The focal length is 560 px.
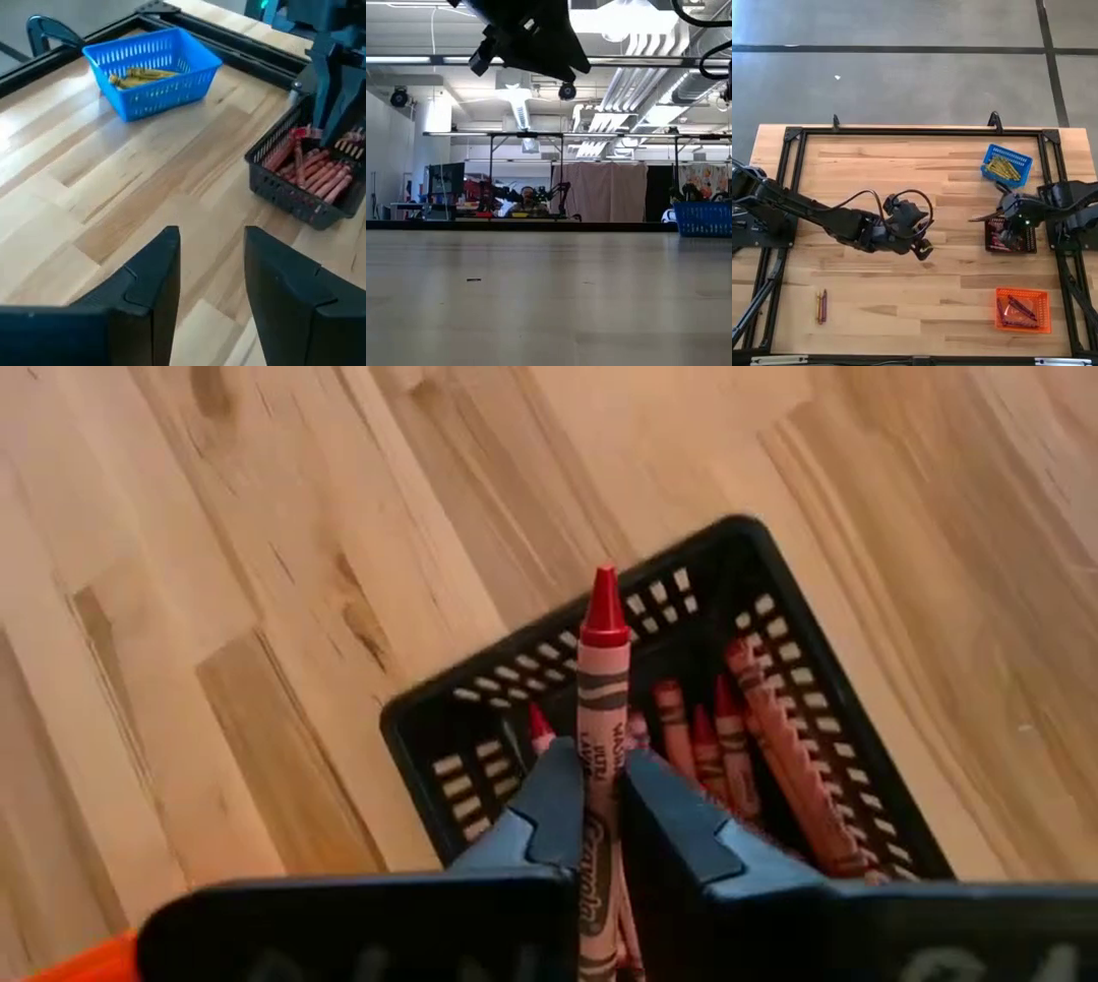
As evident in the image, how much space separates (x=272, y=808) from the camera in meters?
0.229

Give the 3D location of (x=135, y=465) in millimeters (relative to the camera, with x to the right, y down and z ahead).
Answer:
(-189, -93, 245)

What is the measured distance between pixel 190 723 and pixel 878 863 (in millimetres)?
264

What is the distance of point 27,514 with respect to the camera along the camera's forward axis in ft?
0.858

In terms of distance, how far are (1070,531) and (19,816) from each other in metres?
0.435

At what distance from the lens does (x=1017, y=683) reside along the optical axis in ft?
0.538

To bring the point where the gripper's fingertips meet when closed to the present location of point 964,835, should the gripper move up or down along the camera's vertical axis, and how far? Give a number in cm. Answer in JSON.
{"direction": "down", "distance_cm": 3.1}

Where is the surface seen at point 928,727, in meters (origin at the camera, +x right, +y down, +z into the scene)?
(0.114, 0.016, 0.170)

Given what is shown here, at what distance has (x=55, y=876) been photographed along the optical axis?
0.259 m

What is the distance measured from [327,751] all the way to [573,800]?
0.566 ft

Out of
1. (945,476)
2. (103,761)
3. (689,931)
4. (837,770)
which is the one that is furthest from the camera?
(103,761)

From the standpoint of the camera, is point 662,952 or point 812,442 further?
point 812,442

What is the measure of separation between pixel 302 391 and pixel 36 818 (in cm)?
23.7

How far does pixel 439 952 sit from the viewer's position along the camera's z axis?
0.037 metres

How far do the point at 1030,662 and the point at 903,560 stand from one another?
47 millimetres

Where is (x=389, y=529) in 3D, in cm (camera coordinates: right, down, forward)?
(-6.6, -5.6, 21.5)

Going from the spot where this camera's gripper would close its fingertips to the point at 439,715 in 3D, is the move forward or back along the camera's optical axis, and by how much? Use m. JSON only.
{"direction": "forward", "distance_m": 0.050}

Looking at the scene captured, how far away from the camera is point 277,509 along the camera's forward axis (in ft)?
0.746

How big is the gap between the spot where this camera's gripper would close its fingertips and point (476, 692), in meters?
0.064

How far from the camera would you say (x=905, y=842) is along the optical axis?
129mm

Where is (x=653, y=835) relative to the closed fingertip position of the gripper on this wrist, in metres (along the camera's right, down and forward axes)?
(0.002, 0.003, -0.034)

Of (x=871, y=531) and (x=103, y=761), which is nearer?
(x=871, y=531)

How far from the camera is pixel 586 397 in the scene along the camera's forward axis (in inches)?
7.69

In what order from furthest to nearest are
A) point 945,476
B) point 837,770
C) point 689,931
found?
point 945,476 → point 837,770 → point 689,931

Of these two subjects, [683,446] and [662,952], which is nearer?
[662,952]

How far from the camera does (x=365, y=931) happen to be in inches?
1.42

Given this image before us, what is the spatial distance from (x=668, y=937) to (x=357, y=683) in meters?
0.178
